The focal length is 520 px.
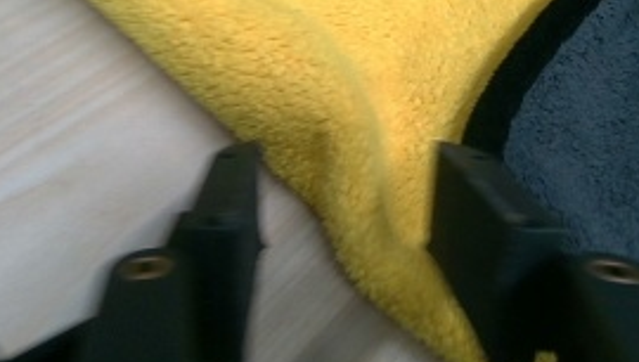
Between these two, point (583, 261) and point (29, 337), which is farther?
point (29, 337)

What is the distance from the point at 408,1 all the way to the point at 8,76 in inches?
4.43

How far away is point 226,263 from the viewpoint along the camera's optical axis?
0.074 metres

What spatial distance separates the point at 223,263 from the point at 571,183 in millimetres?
78

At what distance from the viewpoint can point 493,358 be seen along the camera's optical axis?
7.8 cm

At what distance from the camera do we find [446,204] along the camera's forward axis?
0.299ft

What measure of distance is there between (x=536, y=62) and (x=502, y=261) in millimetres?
87

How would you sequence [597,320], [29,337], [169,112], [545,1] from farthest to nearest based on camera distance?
1. [545,1]
2. [169,112]
3. [29,337]
4. [597,320]

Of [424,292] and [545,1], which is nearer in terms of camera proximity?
[424,292]

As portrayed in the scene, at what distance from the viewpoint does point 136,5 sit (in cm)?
12.5

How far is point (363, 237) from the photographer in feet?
0.384

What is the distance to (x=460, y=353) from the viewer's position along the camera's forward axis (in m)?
0.111

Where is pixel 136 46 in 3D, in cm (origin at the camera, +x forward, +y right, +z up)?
(13.8, -5.1, 3.7)

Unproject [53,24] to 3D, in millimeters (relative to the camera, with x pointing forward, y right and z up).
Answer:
(137, -74, 43)

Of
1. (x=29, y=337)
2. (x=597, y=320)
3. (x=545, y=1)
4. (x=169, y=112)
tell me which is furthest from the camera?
(x=545, y=1)

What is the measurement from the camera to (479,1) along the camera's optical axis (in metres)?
0.154

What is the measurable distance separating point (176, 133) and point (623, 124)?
0.112m

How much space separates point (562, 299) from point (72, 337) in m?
0.064

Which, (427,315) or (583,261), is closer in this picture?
(583,261)

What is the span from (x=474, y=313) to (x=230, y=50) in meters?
0.079

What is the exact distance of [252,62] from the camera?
4.74 inches

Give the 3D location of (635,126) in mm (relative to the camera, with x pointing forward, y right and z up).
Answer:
(129, 79, 14)

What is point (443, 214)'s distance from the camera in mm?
92
